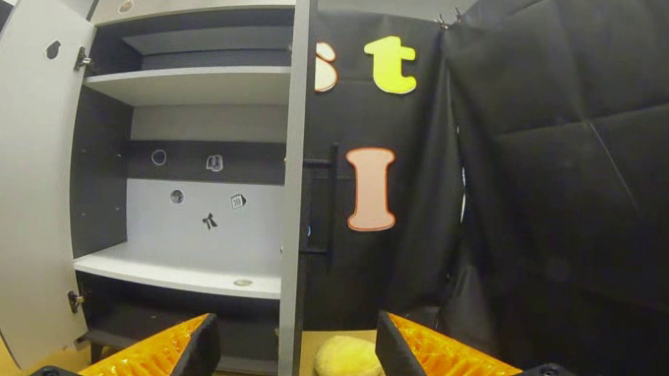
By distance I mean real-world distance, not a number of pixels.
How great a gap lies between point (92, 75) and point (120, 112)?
0.553ft

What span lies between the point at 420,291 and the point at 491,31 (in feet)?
3.243

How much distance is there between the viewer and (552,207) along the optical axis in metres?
0.574

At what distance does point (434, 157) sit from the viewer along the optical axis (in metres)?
1.072

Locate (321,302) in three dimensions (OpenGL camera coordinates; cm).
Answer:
(-3.6, -43.2, -98.8)

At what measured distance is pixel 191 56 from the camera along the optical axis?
2.213 ft

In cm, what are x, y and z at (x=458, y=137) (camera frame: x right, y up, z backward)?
(45.0, 20.3, -106.2)

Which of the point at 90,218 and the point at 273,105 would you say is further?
the point at 273,105

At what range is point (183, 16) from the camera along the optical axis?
444 millimetres

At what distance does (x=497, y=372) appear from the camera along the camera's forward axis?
8.4cm

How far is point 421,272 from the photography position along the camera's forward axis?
3.384 ft

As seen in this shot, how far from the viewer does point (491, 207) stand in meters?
0.860

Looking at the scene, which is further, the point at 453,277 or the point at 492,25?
the point at 453,277

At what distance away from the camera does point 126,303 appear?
0.631 metres

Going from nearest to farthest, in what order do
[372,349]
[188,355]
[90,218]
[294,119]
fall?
[188,355] → [294,119] → [90,218] → [372,349]

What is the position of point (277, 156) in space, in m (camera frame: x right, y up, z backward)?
(-0.133, 0.086, -0.733)

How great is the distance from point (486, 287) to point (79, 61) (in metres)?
1.228

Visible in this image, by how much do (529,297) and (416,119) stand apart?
75.3 cm

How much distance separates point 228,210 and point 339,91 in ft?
2.014

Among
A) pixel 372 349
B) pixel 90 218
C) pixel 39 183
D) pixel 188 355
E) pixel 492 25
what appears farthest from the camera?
pixel 492 25

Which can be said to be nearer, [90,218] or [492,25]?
[90,218]

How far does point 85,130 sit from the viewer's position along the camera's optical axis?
482 millimetres

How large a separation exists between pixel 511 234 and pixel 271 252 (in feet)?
2.069
